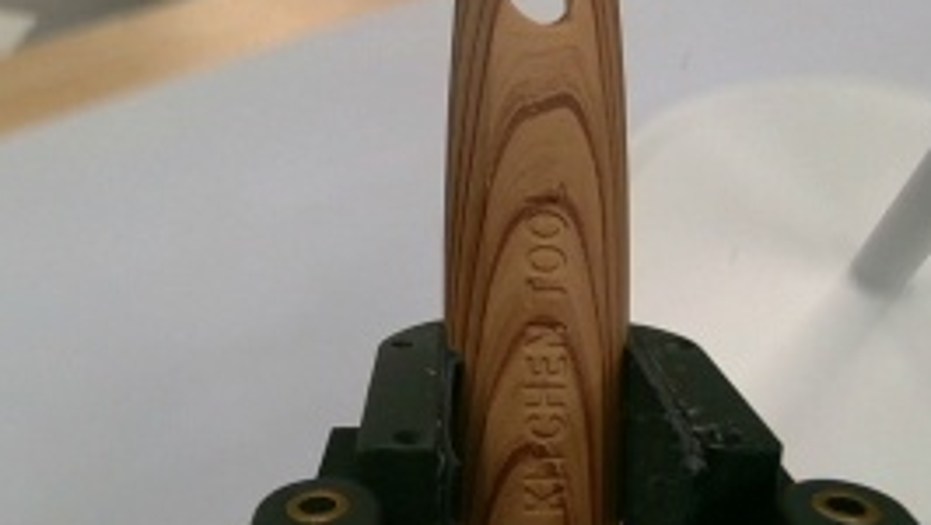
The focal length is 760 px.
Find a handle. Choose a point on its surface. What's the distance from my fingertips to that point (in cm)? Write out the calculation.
Where the fingertips would meet: at (523, 429), depth: about 11.4 cm
Handle: at (537, 362), depth: about 8.4 cm
Ahead = object depth - fingertip depth = 8.4 - 11.4 = -3.0 cm
Right of the fingertips: about -0.1 cm
Down from the fingertips: about -0.9 cm
Total distance = sqrt(ahead^2 + right^2 + down^2) = sqrt((-3.0)^2 + (-0.1)^2 + (-0.9)^2) = 3.1 cm
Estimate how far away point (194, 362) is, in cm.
26.4
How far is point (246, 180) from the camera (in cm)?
31.0
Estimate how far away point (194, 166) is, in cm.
31.5
